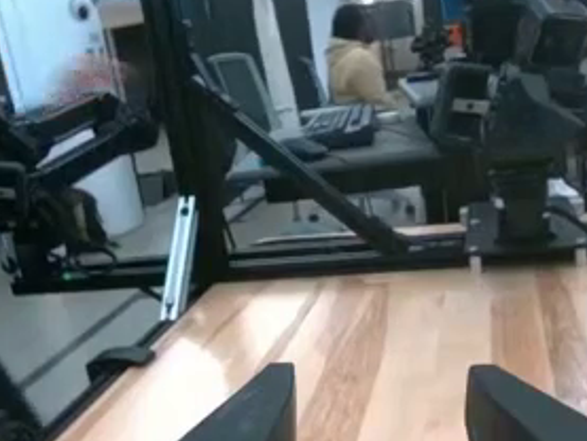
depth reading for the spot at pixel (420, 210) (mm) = 1153
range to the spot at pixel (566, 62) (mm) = 559
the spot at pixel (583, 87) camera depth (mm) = 549
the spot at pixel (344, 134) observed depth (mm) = 1215
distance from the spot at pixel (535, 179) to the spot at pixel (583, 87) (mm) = 170
